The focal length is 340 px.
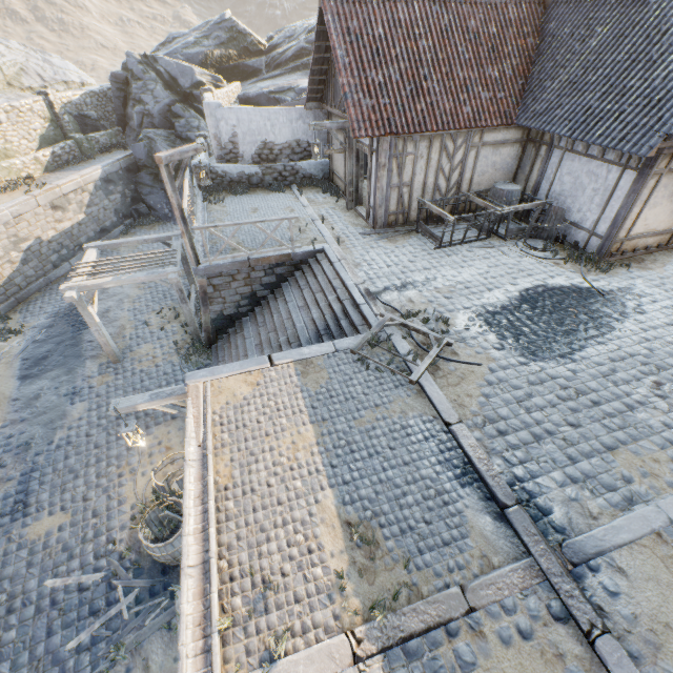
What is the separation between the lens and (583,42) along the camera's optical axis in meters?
9.71

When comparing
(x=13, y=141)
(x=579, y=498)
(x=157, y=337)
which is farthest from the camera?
(x=13, y=141)

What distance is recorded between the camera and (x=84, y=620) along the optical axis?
254 inches

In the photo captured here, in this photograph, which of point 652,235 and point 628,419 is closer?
point 628,419

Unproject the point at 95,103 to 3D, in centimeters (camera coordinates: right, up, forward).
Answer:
(-1530, 1476, 2133)

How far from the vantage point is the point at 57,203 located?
15875 mm

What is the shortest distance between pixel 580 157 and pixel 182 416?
13.9m

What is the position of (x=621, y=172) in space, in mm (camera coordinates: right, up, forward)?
(7450, 4267, 8781)

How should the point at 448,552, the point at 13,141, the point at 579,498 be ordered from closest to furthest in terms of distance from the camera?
the point at 448,552 < the point at 579,498 < the point at 13,141

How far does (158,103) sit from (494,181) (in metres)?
19.6

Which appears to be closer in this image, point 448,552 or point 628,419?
point 448,552

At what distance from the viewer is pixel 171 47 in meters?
24.9

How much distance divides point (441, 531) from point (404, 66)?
1195 centimetres

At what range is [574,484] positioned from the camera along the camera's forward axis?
4.98 m

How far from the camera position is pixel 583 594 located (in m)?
3.95

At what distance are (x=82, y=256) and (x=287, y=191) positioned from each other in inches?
448

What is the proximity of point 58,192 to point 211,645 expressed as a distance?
1969 cm

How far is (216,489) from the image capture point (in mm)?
5035

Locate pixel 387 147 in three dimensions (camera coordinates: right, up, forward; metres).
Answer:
(1.52, 5.61, 10.01)

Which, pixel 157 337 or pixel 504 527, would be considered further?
pixel 157 337

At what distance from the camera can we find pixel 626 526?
4.54m

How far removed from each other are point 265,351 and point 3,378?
30.1ft

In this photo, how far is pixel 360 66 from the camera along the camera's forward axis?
31.6ft
